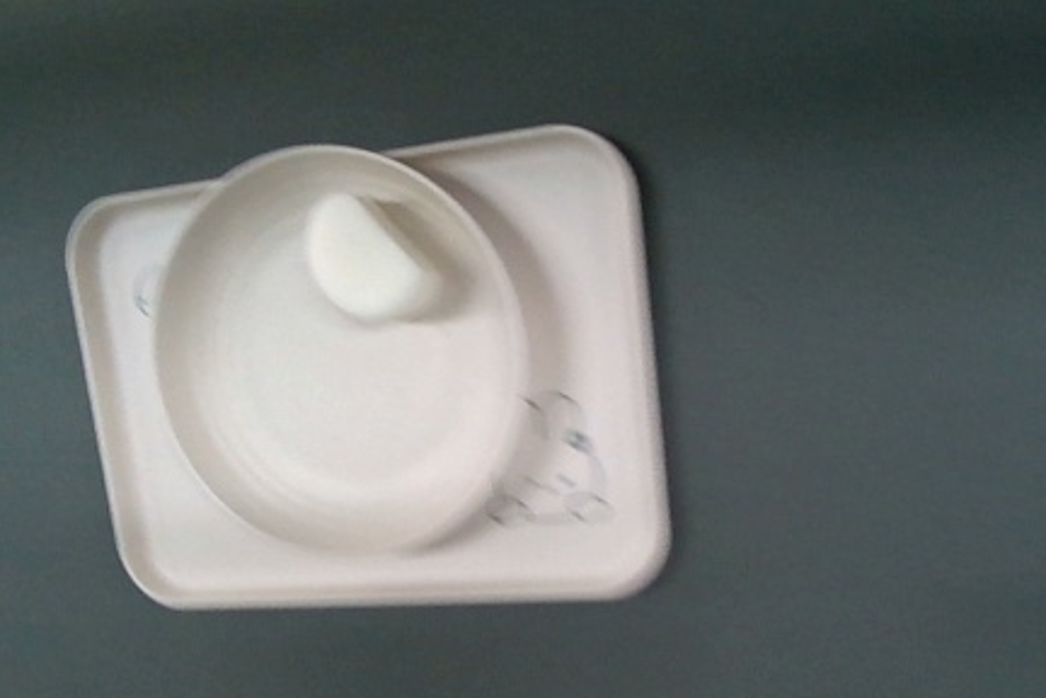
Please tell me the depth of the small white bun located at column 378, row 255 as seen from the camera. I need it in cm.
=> 44.0 centimeters
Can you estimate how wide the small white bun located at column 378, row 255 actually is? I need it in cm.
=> 4.3 centimeters
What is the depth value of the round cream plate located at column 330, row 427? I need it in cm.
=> 47.8 centimeters
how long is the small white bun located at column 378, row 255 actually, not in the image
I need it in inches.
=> 2.7 inches
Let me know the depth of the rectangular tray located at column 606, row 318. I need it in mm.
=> 435 millimeters
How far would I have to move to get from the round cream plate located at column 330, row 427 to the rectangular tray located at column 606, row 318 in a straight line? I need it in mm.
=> 153 millimeters
